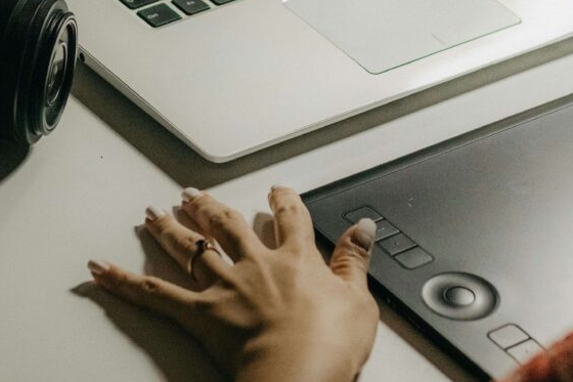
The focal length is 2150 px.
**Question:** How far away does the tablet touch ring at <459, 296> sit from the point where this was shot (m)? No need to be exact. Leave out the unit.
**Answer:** 1.05

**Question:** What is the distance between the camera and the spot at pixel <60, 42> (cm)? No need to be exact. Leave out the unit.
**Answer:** 114

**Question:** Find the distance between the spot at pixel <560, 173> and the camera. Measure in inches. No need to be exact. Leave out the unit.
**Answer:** 44

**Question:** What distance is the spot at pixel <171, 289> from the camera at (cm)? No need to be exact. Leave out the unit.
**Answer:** 106

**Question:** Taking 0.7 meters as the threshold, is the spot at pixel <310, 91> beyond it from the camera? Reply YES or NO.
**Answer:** YES

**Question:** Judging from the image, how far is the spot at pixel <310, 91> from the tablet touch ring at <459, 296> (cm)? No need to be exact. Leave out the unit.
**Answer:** 17

